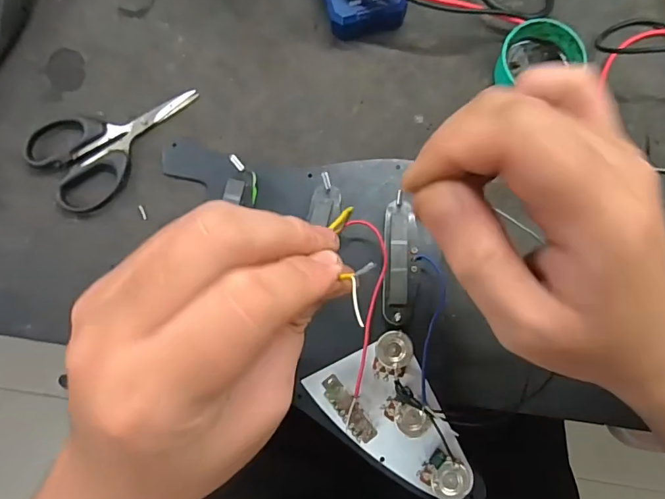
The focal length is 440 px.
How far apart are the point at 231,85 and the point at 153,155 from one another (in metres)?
0.074

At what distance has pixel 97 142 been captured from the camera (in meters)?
0.332

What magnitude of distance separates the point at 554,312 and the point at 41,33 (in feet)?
1.284

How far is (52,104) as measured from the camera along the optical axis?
345 millimetres

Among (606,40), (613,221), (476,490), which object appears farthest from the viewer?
(606,40)

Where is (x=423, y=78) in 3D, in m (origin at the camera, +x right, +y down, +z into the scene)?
(0.071, -0.128, 0.330)

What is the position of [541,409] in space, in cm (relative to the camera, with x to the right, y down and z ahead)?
(14.5, 11.1, 28.6)

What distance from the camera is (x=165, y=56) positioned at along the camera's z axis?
0.349 meters

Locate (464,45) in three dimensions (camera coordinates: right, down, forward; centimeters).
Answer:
(10.3, -15.7, 33.5)

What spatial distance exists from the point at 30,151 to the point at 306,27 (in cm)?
21.0

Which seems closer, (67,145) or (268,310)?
(268,310)

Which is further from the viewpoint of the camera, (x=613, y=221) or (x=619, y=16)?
(x=619, y=16)

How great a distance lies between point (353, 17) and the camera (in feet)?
1.054

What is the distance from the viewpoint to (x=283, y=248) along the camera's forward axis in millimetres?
156

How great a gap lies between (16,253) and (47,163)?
2.47 inches

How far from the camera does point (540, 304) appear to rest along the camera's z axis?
14.9cm

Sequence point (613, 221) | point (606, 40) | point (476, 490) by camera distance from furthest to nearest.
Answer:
1. point (606, 40)
2. point (476, 490)
3. point (613, 221)

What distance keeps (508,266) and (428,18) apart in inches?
10.43

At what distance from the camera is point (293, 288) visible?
0.476ft

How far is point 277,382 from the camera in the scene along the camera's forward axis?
17.6 cm

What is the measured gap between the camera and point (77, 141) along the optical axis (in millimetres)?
333

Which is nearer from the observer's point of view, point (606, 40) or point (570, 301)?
point (570, 301)

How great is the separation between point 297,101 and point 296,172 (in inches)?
2.22
